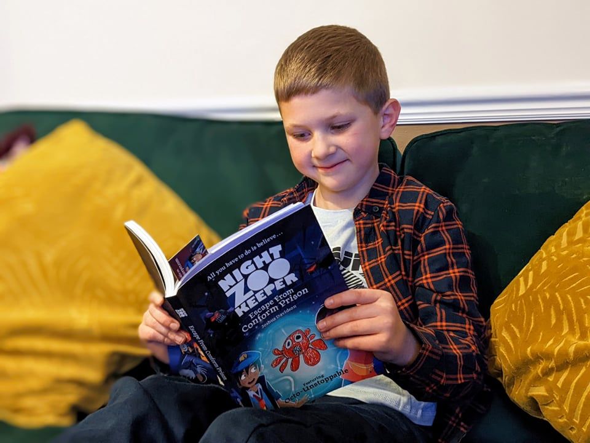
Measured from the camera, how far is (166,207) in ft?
3.51

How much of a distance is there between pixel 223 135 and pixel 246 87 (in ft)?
0.67

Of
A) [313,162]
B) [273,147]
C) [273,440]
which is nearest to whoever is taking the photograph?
[273,440]

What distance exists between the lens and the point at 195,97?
133 centimetres

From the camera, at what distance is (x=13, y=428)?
2.76 ft

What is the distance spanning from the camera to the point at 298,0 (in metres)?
1.23

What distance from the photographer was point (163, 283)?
30.2 inches

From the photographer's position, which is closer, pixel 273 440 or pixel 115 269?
pixel 273 440

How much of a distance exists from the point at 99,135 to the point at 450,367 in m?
0.81

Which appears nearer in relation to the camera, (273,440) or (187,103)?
(273,440)

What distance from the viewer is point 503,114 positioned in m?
1.22

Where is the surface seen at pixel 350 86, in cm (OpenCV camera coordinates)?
(9, -22, 90)

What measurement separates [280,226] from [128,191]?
50 centimetres

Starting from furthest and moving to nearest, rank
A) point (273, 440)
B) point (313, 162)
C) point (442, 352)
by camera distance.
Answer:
1. point (313, 162)
2. point (442, 352)
3. point (273, 440)

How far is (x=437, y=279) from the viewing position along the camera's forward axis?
863 mm

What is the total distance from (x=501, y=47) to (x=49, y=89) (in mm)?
1072

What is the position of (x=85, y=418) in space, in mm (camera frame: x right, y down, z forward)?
(-278, 262, 729)

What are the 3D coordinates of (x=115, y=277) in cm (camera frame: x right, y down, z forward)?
(-32, 10, 99)

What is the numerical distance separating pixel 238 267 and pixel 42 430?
17.7 inches

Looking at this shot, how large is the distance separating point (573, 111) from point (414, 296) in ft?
2.04

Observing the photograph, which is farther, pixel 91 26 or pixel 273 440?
pixel 91 26

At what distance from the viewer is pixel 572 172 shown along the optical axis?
1007 millimetres

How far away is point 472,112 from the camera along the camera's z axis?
1230 mm
